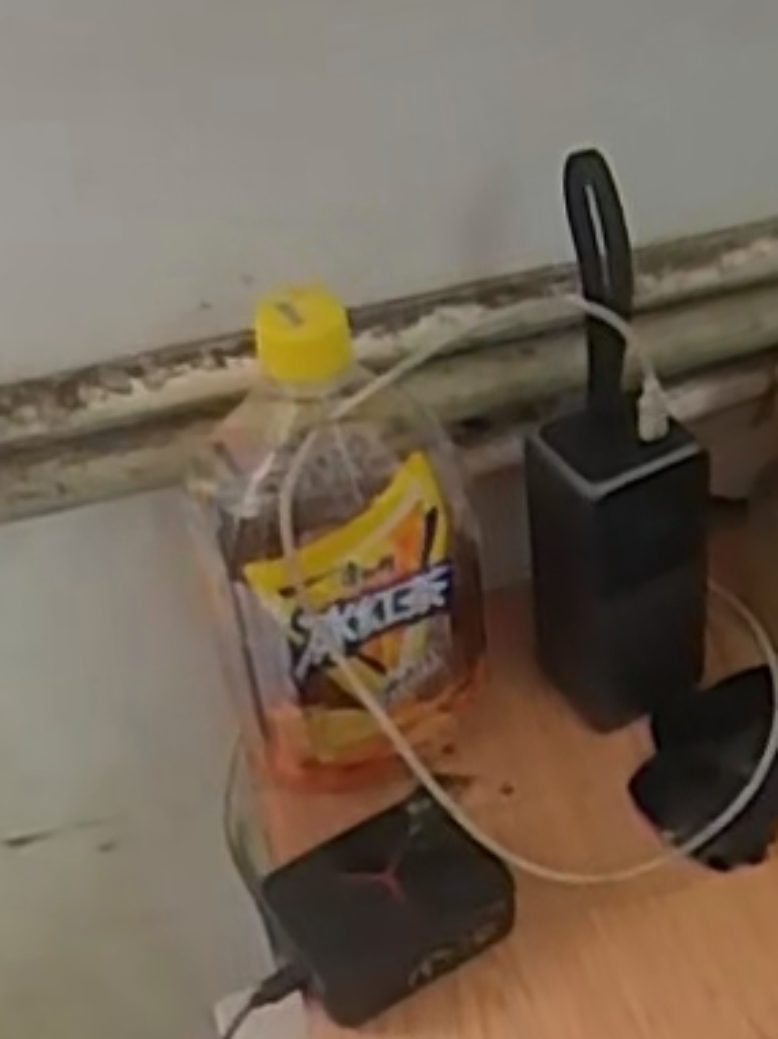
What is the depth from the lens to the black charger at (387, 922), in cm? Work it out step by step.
Edges: (305, 990), (506, 866)
Actual size parallel to the image plane ≈ 8.3 cm
Size in pixels = √((506 - 305)² + (990 - 866)²) = 236 px
Focal length ≈ 1610 px
Depth = focal length × actual size / size in pixels = 1610 × 8.3 / 236 = 56.6 cm
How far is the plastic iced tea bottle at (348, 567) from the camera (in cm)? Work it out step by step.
Edges: (286, 287), (389, 775)
Actual size parallel to the image plane ≈ 17.9 cm
Size in pixels = √((389 - 286)² + (775 - 287)²) = 499 px
Depth = focal length × actual size / size in pixels = 1610 × 17.9 / 499 = 57.8 cm
